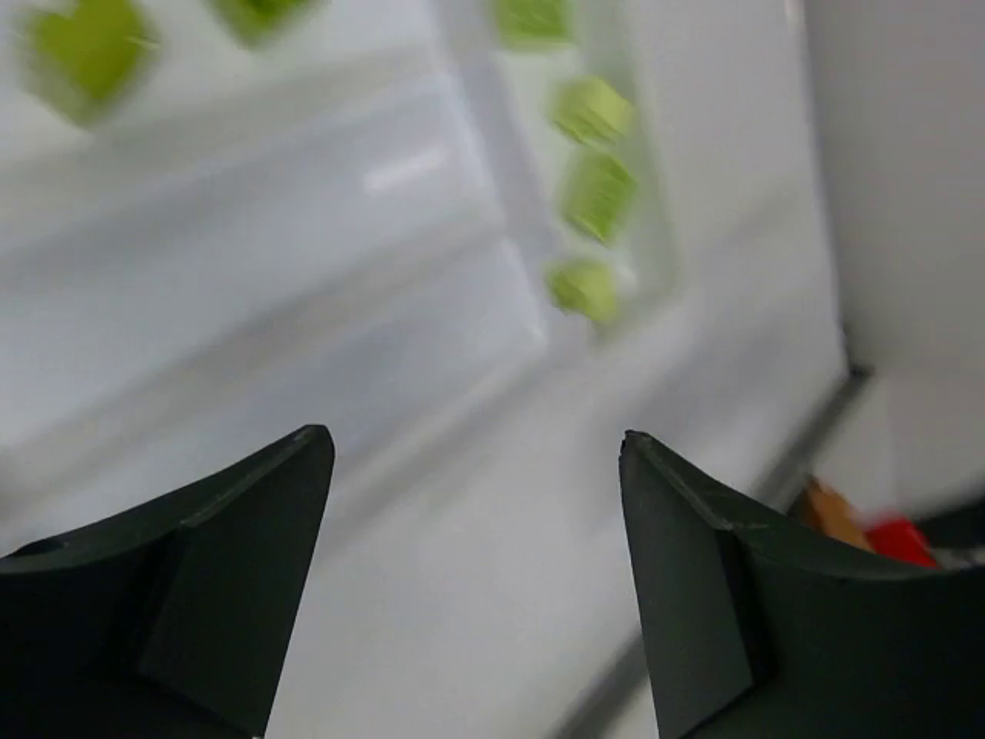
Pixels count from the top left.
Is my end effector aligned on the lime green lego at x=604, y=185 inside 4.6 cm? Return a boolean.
False
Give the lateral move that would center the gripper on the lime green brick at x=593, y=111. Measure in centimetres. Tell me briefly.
Close to 5.9 cm right.
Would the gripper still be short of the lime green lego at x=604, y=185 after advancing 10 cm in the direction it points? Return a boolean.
True
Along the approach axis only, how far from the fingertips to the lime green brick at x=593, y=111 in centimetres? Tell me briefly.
About 23.8 cm along the axis.
